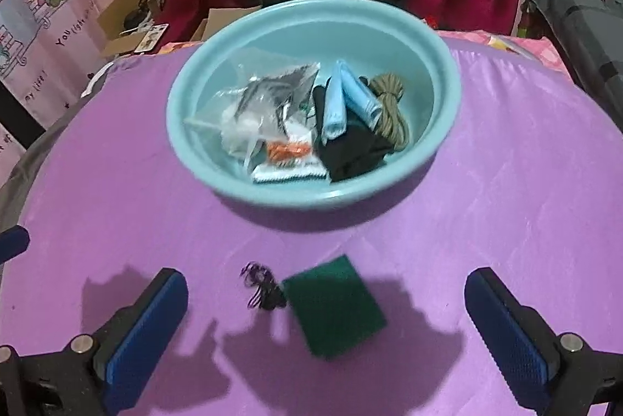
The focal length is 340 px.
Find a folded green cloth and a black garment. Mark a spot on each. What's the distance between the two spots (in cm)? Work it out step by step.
Folded green cloth: at (335, 306), depth ≈ 25.9 cm
Black garment: at (352, 149), depth ≈ 30.5 cm
Gap in the image plane ≈ 13.0 cm
Depth gap = 30.5 - 25.9 = 4.6 cm
Distance = √(gap in the image plane² + depth gap²) = √(13.0² + 4.6²) = 13.8 cm
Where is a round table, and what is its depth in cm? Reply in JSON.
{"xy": [527, 210], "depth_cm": 29.0}
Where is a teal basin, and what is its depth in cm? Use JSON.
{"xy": [203, 160], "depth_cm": 25.1}
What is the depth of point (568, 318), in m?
0.225
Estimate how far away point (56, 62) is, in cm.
101.2
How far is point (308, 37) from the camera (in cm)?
38.4
